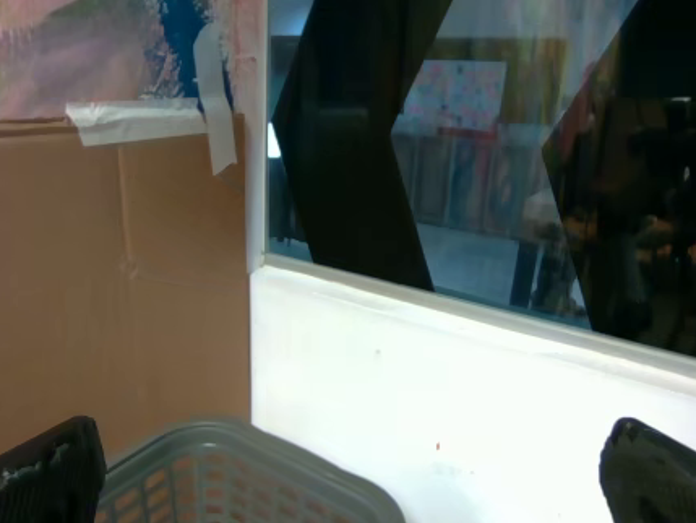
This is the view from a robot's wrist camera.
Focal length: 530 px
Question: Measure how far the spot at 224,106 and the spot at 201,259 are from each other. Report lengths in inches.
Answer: around 8.5 in

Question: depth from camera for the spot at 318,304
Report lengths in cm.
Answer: around 81.0 cm

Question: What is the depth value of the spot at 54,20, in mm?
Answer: around 521 mm

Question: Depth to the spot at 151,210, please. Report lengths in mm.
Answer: around 663 mm

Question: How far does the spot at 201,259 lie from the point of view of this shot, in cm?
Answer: around 75.5 cm

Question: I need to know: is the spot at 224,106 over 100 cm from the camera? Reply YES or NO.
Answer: NO

